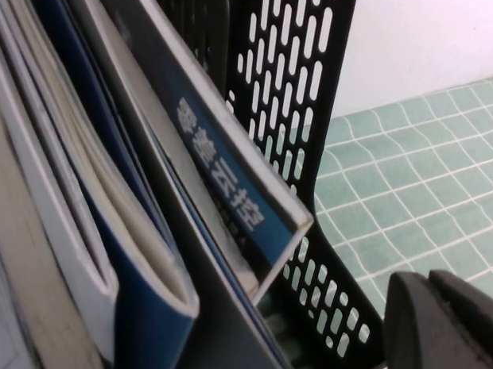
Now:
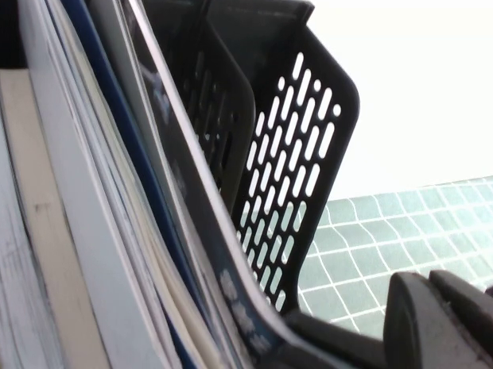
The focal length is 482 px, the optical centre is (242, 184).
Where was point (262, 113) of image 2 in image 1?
[253, 14]
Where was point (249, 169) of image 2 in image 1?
[248, 82]
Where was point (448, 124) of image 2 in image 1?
[474, 10]
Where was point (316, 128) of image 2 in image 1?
[312, 18]
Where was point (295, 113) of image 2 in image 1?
[288, 5]
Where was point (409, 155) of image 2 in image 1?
[435, 52]
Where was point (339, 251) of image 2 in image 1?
[365, 166]
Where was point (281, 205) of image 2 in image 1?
[286, 116]
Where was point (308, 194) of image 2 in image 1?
[313, 98]
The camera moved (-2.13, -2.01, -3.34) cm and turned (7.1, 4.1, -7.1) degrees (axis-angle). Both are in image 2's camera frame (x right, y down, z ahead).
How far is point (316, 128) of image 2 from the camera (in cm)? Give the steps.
Same point in image 1: (312, 18)
Lens distortion: small
With the camera's turn undone = (312, 18) rotated by (-7.1, -4.1, 7.1) degrees = (291, 91)
Shift in y = 91 − 128 = -37 px
Pixels from centre = 91 − 184 = -93 px
Depth = (focal length × move down − pixels from centre × move ahead) ÷ shift = (482 × (-2.01) − (-93) × (-3.34)) ÷ (-37) = (-968.82 − 310.62) ÷ (-37) = -1279.44 ÷ (-37) = 34.6 cm
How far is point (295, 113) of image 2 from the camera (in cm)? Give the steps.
Same point in image 1: (288, 5)
Lens distortion: small
With the camera's turn undone = (288, 5) rotated by (-7.1, -4.1, 7.1) degrees = (270, 76)
Shift in y = 76 − 113 = -37 px
Pixels from centre = 76 − 184 = -108 px
Depth = (focal length × move down − pixels from centre × move ahead) ÷ shift = (482 × (-2.01) − (-108) × (-3.34)) ÷ (-37) = (-968.82 − 360.72) ÷ (-37) = -1329.54 ÷ (-37) = 35.9 cm
